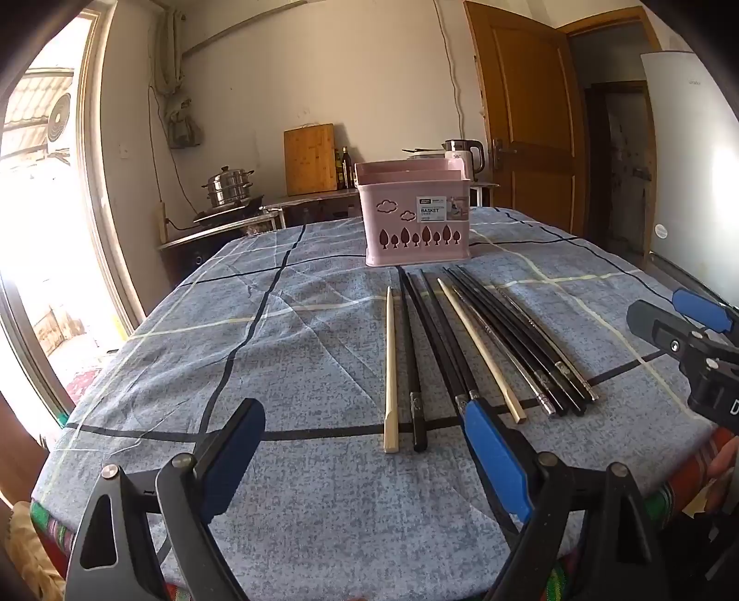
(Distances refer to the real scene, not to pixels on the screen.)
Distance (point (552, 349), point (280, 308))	26.2 cm
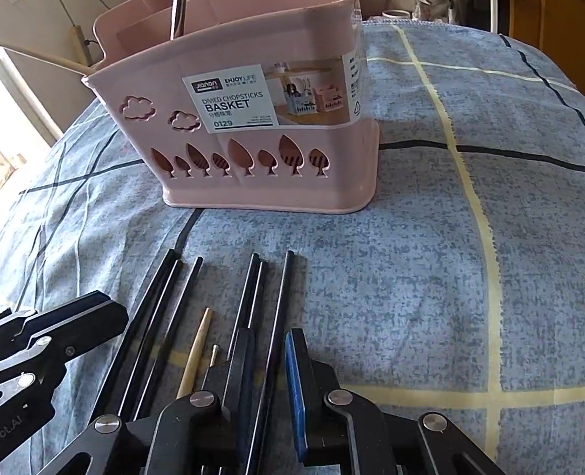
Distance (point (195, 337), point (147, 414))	4.7 cm
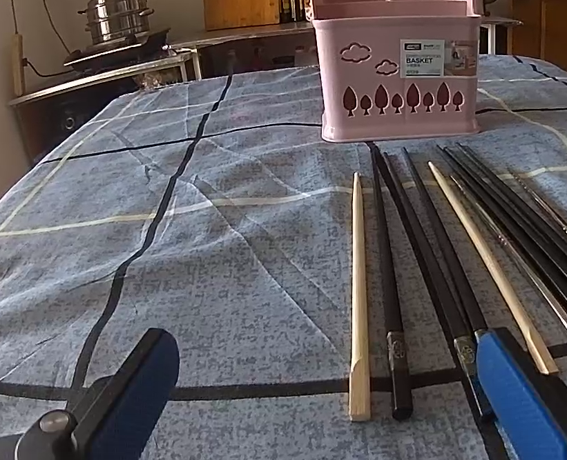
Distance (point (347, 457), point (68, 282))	18.7 cm
